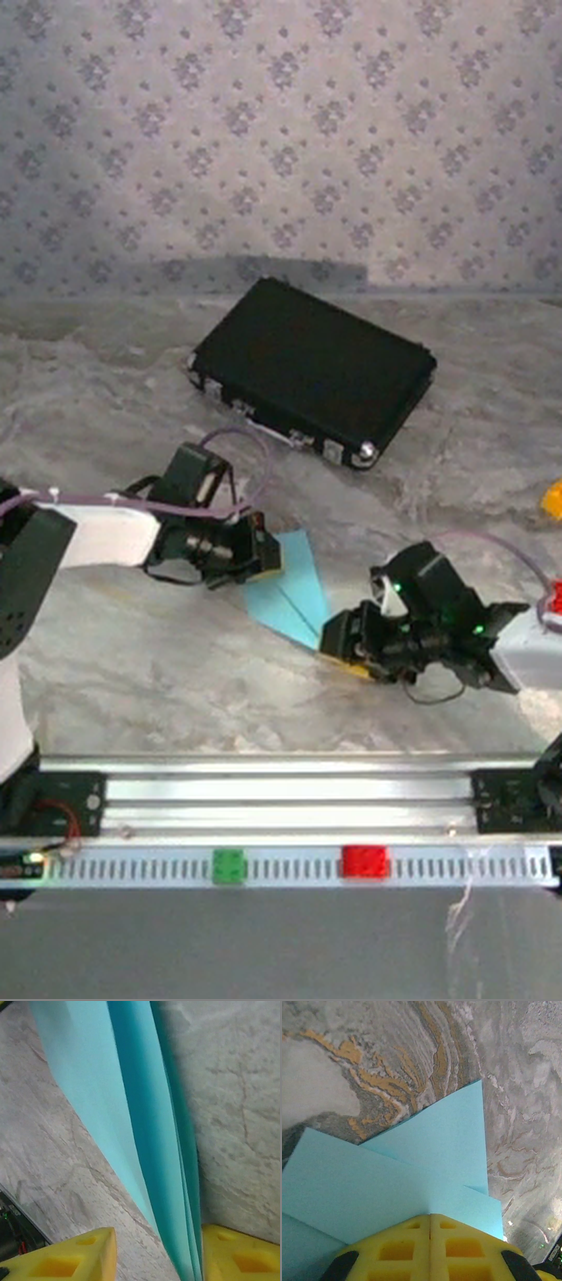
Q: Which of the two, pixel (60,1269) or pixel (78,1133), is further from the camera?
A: pixel (78,1133)
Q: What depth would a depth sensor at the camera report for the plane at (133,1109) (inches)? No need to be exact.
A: 4 inches
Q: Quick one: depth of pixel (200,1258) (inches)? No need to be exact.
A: 3 inches
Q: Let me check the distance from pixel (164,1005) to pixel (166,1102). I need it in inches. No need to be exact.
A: 1 inch
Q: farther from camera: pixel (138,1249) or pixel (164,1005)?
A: pixel (138,1249)
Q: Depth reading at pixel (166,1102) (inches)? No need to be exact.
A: 3 inches
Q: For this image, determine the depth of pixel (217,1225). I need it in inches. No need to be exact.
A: 4 inches
